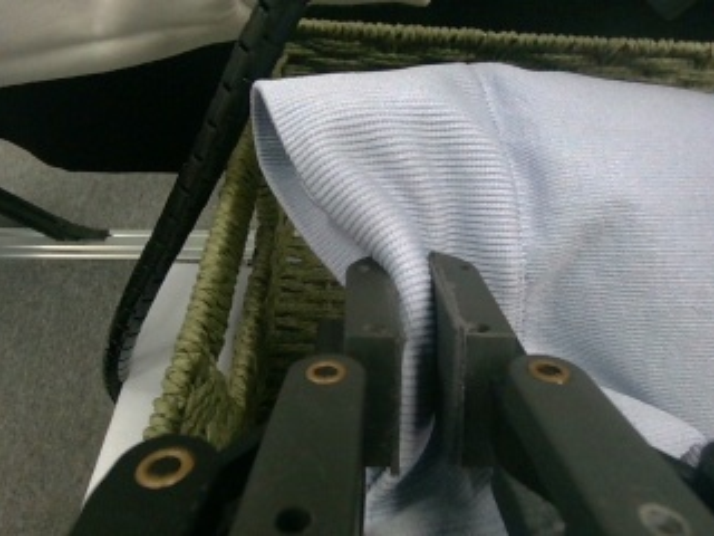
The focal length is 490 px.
1. Along the viewing direction, how far away is pixel column 320, row 307 in inches?
10.3 in
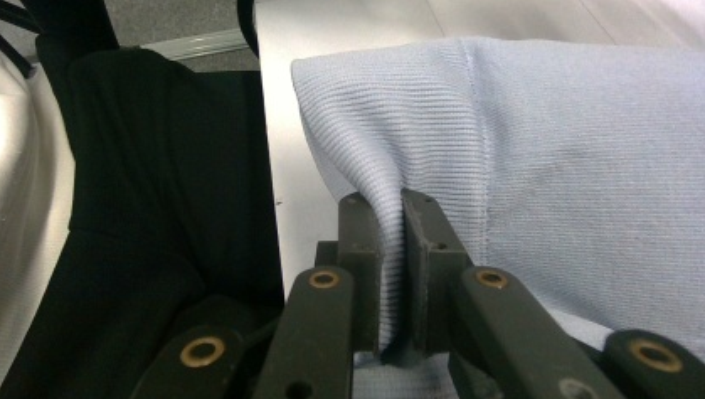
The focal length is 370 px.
2. Along the viewing direction, how far away is pixel column 399, row 108 in inches?
4.5 in
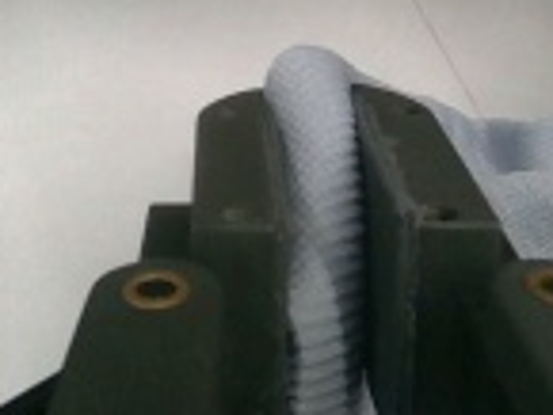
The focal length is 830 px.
3. Along the viewing direction, how far away is pixel column 154, row 333 in inches?
2.6 in
